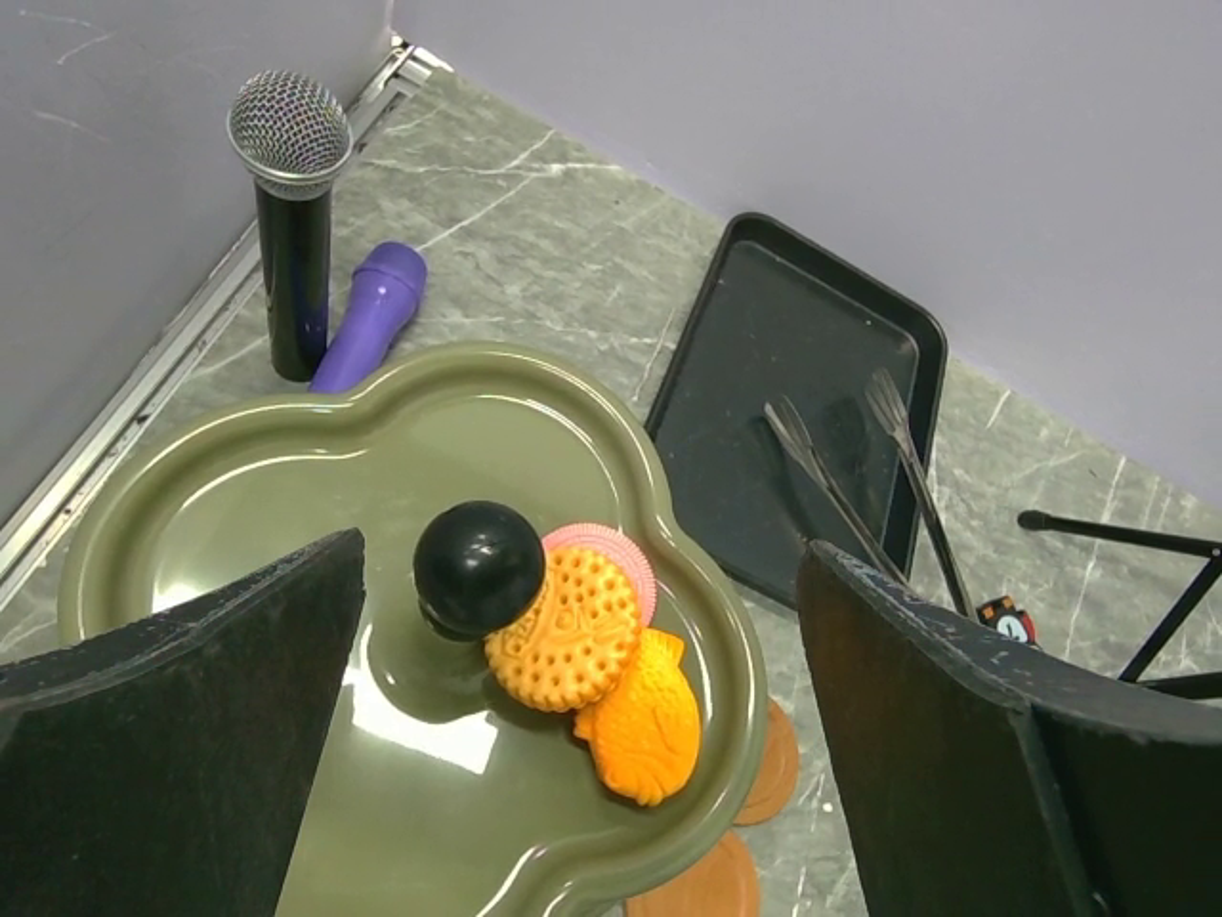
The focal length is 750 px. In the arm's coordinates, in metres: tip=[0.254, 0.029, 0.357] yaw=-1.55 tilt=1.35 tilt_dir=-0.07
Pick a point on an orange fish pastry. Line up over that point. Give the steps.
Orange fish pastry: at (642, 730)
Going straight down, the gripper lands at: (544, 585)
Gap right in the image ≈ 0.044 m
Gap up in the image ≈ -0.025 m
Image right, in the arm's axes = (cos(yaw), sin(yaw)) = (cos(-1.55), sin(-1.55)) = (0.021, -1.000)
Image up, in the arm's axes = (-sin(yaw), cos(yaw)) = (1.000, 0.021)
Move = gap right × image right + gap up × image up = 0.044 × (0.021, -1.000) + (-0.025) × (1.000, 0.021) = (-0.024, -0.045) m
Target = tip + move = (0.254, 0.029) + (-0.024, -0.045) = (0.230, -0.016) m
Distance to move = √((-0.024)² + (-0.045)²) = 0.051 m
Lined up before moving (within 0.02 m)? 0.051 ≥ 0.02, so no
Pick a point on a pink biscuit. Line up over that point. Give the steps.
Pink biscuit: at (592, 535)
Going straight down, the gripper lands at: (544, 585)
Gap right in the image ≈ 0.032 m
Gap up in the image ≈ 0.036 m
Image right, in the arm's axes = (cos(yaw), sin(yaw)) = (cos(-1.55), sin(-1.55)) = (0.021, -1.000)
Image up, in the arm's axes = (-sin(yaw), cos(yaw)) = (1.000, 0.021)
Move = gap right × image right + gap up × image up = 0.032 × (0.021, -1.000) + 0.036 × (1.000, 0.021) = (0.037, -0.031) m
Target = tip + move = (0.254, 0.029) + (0.037, -0.031) = (0.291, -0.002) m
Distance to move = √(0.037² + (-0.031)²) = 0.048 m
Lined up before moving (within 0.02 m)? 0.048 ≥ 0.02, so no
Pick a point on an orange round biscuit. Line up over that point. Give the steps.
Orange round biscuit: at (566, 650)
Going straight down, the gripper lands at: (544, 585)
Gap right in the image ≈ 0.019 m
Gap up in the image ≈ -0.005 m
Image right, in the arm's axes = (cos(yaw), sin(yaw)) = (cos(-1.55), sin(-1.55)) = (0.021, -1.000)
Image up, in the arm's axes = (-sin(yaw), cos(yaw)) = (1.000, 0.021)
Move = gap right × image right + gap up × image up = 0.019 × (0.021, -1.000) + (-0.005) × (1.000, 0.021) = (-0.005, -0.019) m
Target = tip + move = (0.254, 0.029) + (-0.005, -0.019) = (0.249, 0.010) m
Distance to move = √((-0.005)² + (-0.019)²) = 0.01965 m
Lined up before moving (within 0.02 m)? 0.01965 < 0.02, so yes
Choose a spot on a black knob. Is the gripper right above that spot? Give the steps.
Black knob: at (478, 564)
Going straight down, the gripper lands at: (544, 585)
Gap right in the image ≈ -0.017 m
Gap up in the image ≈ 0.000 m
Image right, in the arm's axes = (cos(yaw), sin(yaw)) = (cos(-1.55), sin(-1.55)) = (0.021, -1.000)
Image up, in the arm's axes = (-sin(yaw), cos(yaw)) = (1.000, 0.021)
Move = gap right × image right + gap up × image up = -0.017 × (0.021, -1.000) + 0.000 × (1.000, 0.021) = (0.000, 0.017) m
Target = tip + move = (0.254, 0.029) + (0.000, 0.017) = (0.254, 0.046) m
Distance to move = √(0.000² + 0.017²) = 0.017 m
Lined up (within 0.02 m)? 0.017 < 0.02, so yes
